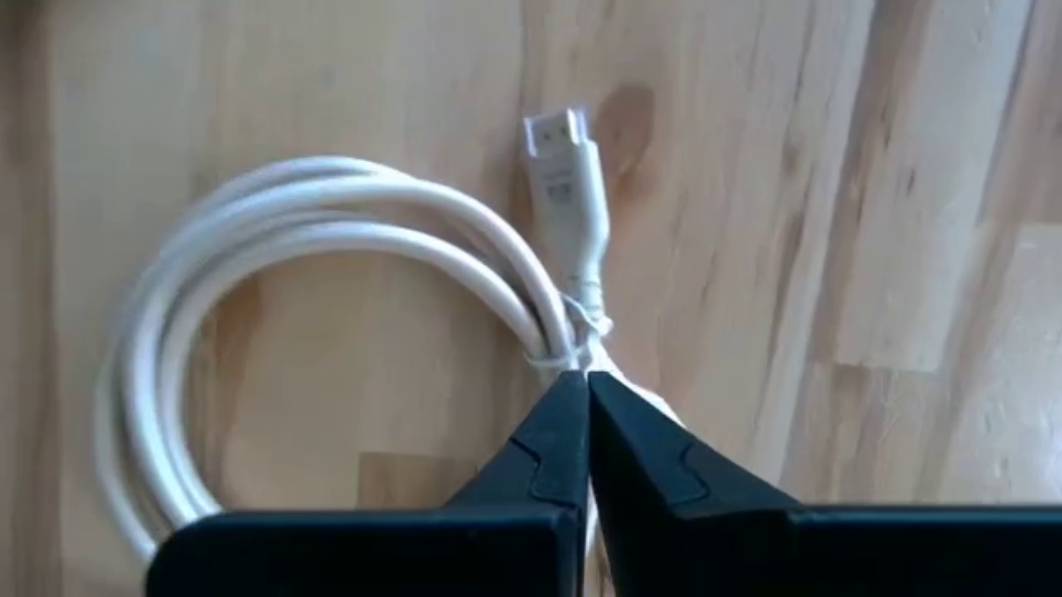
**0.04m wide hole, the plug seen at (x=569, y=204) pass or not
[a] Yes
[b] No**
[a] Yes

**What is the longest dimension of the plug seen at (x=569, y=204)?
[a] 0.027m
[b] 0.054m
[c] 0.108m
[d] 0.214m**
[b] 0.054m

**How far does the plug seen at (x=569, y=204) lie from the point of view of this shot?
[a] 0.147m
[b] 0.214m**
[a] 0.147m

